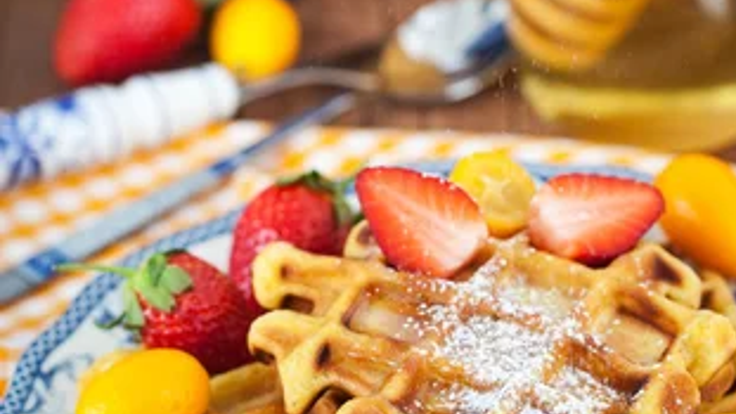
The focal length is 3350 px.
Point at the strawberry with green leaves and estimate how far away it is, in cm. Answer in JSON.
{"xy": [138, 10], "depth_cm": 91.6}
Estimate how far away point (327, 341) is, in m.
0.691
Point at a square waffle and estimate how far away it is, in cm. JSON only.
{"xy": [491, 356], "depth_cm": 69.5}
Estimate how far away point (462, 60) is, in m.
0.919
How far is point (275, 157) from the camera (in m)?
0.872
